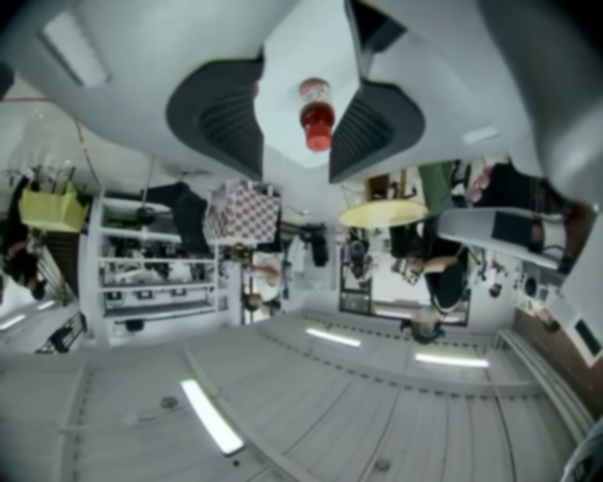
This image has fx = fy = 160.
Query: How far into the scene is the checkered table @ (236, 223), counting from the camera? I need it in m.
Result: 1.63 m
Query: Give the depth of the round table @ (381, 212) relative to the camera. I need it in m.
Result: 0.98 m
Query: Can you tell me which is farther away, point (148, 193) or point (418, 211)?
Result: point (148, 193)
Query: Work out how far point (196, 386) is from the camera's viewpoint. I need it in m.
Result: 1.28 m
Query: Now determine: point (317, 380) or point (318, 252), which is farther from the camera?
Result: point (318, 252)
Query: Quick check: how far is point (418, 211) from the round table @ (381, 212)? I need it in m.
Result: 0.25 m
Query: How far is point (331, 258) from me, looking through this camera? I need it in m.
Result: 4.55 m
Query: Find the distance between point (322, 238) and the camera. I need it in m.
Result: 4.37 m
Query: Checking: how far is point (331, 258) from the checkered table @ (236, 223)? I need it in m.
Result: 3.37 m
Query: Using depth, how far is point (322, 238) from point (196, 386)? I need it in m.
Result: 4.01 m
